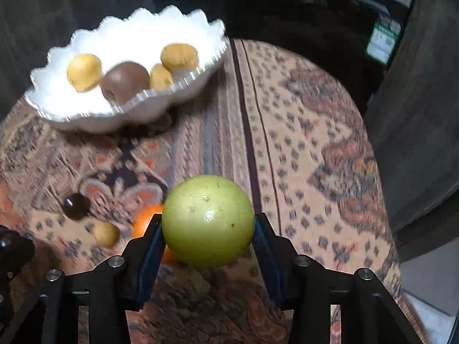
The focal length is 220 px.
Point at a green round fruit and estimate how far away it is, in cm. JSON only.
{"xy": [208, 215], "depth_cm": 9.2}
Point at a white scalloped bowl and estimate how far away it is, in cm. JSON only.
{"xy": [138, 38], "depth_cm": 33.7}
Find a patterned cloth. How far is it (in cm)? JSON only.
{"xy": [272, 124], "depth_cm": 25.0}
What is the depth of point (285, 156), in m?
0.224
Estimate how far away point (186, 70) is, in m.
0.263
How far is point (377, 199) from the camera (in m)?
0.194
